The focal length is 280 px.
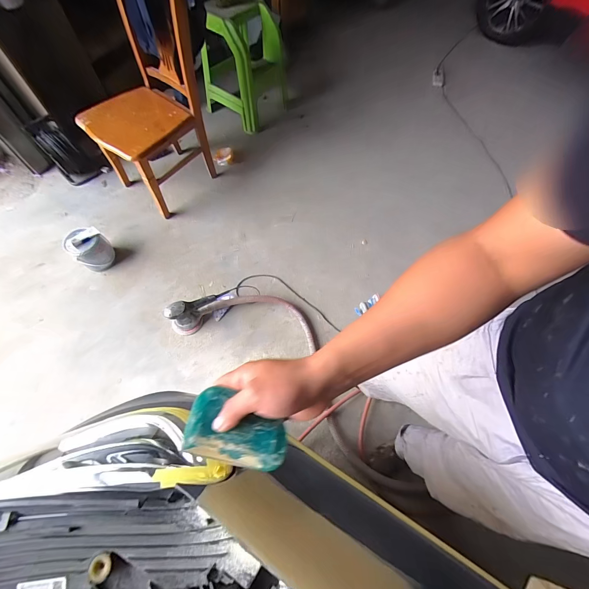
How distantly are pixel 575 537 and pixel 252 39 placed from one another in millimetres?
2940

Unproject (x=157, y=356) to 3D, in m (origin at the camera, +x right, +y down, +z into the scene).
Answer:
(-0.607, 0.276, 1.238)

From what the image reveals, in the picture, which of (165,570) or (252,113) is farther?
(252,113)

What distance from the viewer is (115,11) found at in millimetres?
1201

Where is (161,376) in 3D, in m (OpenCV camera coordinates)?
(-0.562, 0.348, 1.185)

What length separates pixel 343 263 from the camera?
1492mm

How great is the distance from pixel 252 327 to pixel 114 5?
1.48 metres

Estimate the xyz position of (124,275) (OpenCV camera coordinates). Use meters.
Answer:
(-0.867, -0.098, 1.426)

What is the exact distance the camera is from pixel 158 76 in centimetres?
136.7

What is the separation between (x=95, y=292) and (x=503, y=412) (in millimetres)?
1610

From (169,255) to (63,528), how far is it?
1.26m

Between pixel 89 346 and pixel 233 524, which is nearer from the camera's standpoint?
pixel 233 524

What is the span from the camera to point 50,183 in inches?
66.50

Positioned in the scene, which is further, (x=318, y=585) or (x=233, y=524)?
(x=233, y=524)

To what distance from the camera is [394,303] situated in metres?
0.29

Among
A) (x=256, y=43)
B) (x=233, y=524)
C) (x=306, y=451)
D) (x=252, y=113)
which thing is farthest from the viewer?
(x=256, y=43)

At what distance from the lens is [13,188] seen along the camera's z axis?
1.63 metres

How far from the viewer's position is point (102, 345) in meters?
1.27

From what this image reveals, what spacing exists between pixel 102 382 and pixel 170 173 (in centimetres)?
105.5

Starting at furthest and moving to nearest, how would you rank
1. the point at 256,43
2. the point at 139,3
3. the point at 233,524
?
the point at 256,43 > the point at 139,3 > the point at 233,524

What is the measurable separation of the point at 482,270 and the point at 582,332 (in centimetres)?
13.2

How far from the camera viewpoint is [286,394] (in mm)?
256

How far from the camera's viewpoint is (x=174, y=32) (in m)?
1.11
